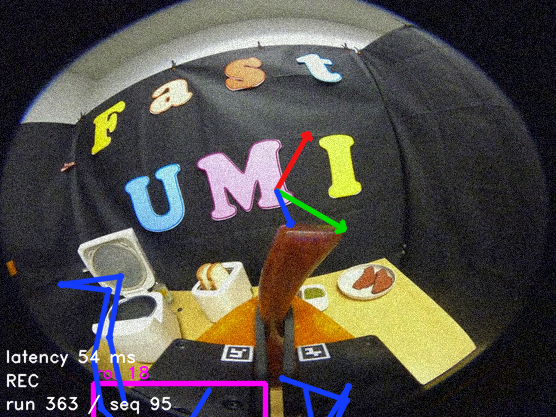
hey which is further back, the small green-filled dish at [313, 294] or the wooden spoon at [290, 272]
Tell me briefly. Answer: It would be the small green-filled dish.
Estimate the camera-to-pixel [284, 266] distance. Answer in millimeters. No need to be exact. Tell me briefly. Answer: Roughly 82 mm.
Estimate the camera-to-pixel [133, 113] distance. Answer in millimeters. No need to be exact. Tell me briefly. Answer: About 635 mm from the camera.
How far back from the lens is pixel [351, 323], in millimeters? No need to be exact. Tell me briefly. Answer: Estimated at 369 mm.
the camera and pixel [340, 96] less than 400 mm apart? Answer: No.
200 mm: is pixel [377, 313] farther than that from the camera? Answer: Yes.
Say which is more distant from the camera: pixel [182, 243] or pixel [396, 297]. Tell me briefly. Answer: Pixel [182, 243], by depth.
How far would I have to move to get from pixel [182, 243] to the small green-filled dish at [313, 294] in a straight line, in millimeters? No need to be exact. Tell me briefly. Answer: approx 603 mm
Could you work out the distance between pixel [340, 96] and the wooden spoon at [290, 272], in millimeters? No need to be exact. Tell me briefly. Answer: 921 mm
